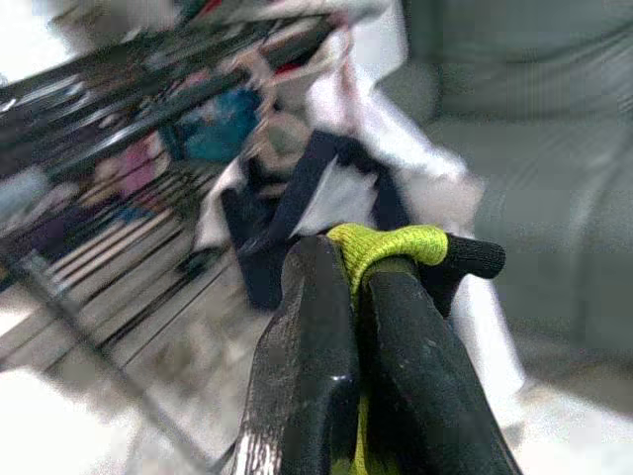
[INFO] the point at <260, 140> distance from the green cloth at <388, 242> (inches): 17.3
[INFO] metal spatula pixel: can't see any metal spatula
